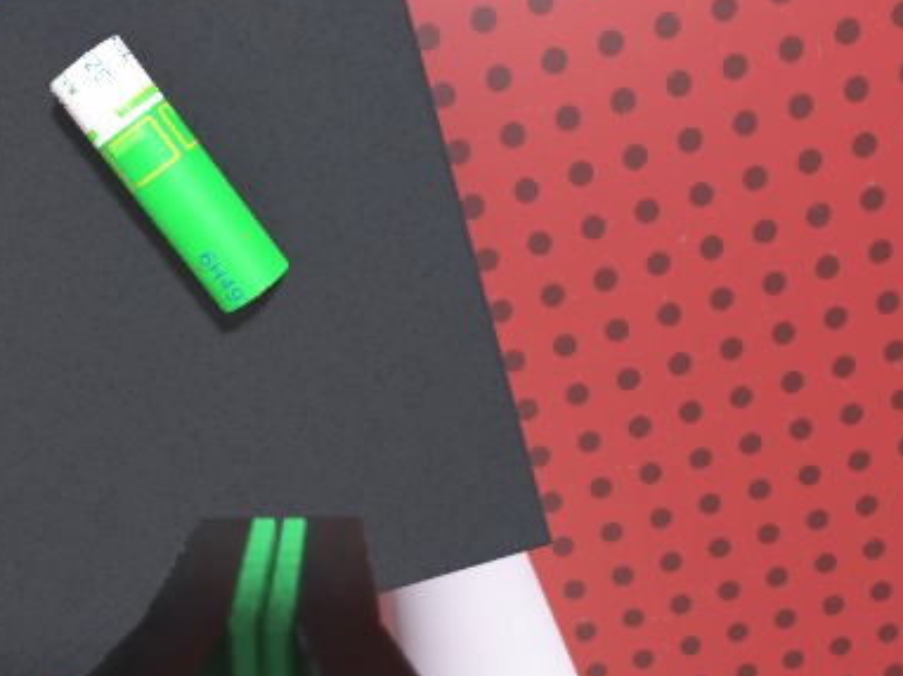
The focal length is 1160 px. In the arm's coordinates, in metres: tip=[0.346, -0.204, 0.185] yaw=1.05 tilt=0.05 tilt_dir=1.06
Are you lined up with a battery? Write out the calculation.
Battery: at (169, 173)
Going straight down, the gripper lands at: (296, 232)
Offset right in the image ≈ -0.030 m
Offset up in the image ≈ 0.018 m
Image right, in the arm's axes = (cos(yaw), sin(yaw)) = (cos(1.05), sin(1.05)) = (0.498, 0.867)
Image up, in the arm's axes = (-sin(yaw), cos(yaw)) = (-0.867, 0.498)
Move = offset right × image right + offset up × image up = -0.030 × (0.498, 0.867) + 0.018 × (-0.867, 0.498) = (-0.031, -0.017) m
New position = tip + move = (0.346, -0.204) + (-0.031, -0.017) = (0.315, -0.221) m
Length of the move = √((-0.031)² + (-0.017)²) = 0.035 m
Lined up (within 0.02 m)? 0.035 ≥ 0.02, so no
